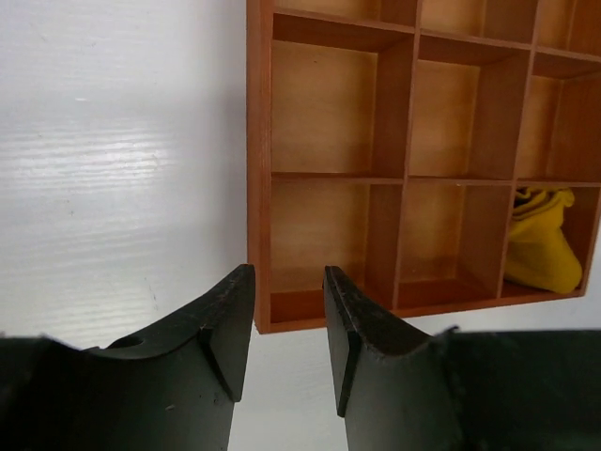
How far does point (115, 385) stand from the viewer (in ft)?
0.158

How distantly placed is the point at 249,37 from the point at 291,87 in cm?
3.9

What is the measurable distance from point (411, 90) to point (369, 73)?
0.045 meters

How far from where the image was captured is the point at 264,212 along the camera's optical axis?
198mm

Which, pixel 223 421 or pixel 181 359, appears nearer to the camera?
pixel 181 359

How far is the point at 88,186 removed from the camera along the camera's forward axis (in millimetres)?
212

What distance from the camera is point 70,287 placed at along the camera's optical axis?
0.725 ft

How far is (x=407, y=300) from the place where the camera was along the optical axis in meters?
0.260

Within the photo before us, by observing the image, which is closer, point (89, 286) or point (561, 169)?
point (89, 286)

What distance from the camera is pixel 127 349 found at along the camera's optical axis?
6.6 cm

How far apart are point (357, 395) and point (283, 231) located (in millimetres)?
184

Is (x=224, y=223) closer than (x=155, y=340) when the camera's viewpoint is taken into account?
No

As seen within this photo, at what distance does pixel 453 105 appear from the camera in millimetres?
269

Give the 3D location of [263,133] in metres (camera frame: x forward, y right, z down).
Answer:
(0.188, -0.020, -0.050)

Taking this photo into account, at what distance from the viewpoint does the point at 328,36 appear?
21.3cm

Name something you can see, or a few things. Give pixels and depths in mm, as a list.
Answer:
- mustard-yellow sock (542, 239): 256 mm
- tray (255, 187): 205 mm

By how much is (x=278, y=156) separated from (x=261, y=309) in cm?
9.8

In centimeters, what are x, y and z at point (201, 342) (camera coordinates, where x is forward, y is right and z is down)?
(7.8, -2.2, 2.4)
